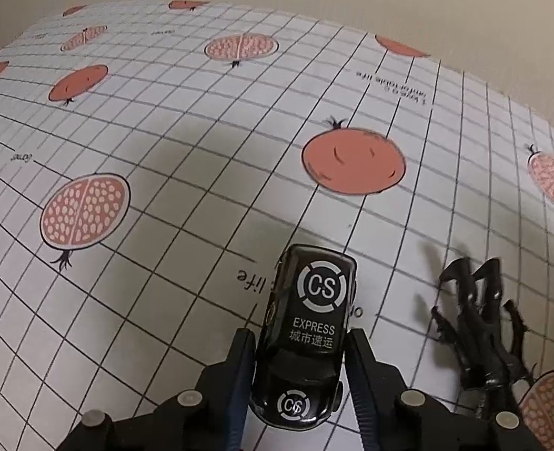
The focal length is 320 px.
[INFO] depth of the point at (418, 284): 16.1 centimeters
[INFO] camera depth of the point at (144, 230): 17.6 centimeters
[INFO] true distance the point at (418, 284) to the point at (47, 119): 33.1 centimeters
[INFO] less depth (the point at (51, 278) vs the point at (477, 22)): the point at (51, 278)
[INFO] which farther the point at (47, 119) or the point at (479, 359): the point at (47, 119)
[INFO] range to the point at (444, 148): 21.8 centimeters
